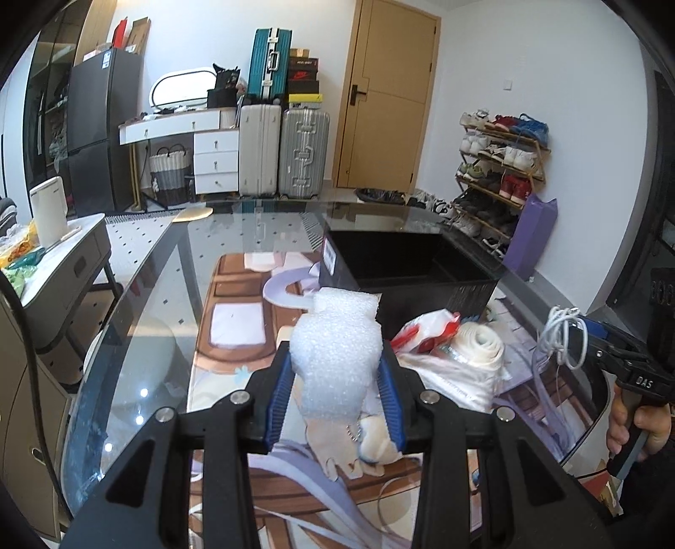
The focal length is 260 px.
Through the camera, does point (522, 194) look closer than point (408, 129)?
Yes

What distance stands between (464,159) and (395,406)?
2110 millimetres

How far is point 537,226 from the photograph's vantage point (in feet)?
3.730

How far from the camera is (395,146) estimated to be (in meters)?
2.349

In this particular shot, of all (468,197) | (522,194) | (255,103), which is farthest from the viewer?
(468,197)

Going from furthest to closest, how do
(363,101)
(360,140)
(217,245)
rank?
(360,140) > (363,101) > (217,245)

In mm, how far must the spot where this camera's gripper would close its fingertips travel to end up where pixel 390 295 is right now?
98

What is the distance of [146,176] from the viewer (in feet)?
5.396

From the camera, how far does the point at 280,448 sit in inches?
6.09

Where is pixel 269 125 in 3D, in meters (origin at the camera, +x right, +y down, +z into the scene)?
(-0.470, -1.094, 1.555)

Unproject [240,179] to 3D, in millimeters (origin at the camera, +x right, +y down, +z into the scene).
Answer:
(-713, -752, 1737)

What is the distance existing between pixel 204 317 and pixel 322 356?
20.4cm

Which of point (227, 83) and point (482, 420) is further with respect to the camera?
point (227, 83)

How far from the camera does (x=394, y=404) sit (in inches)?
3.00

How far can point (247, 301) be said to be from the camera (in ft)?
0.934

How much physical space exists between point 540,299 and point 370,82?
7.908 ft

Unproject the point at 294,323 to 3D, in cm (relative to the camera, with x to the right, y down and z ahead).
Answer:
(-4.4, 4.5, 26.6)

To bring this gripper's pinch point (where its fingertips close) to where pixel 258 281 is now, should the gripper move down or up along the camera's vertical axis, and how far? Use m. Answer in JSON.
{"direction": "up", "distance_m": 0.033}

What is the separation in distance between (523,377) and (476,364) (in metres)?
0.096

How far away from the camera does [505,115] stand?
134.5 centimetres

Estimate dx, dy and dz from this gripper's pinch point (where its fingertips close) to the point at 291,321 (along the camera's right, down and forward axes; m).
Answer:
(-0.047, 0.008, 0.138)

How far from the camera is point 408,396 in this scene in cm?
7.7

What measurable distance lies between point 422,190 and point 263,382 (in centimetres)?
283.4

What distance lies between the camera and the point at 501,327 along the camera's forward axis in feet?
0.981

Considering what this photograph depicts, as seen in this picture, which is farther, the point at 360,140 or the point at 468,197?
the point at 360,140

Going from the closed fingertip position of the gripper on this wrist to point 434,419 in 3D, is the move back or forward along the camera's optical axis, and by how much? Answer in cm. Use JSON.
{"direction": "back", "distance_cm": 6.6}

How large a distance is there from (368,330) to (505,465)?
0.260 feet
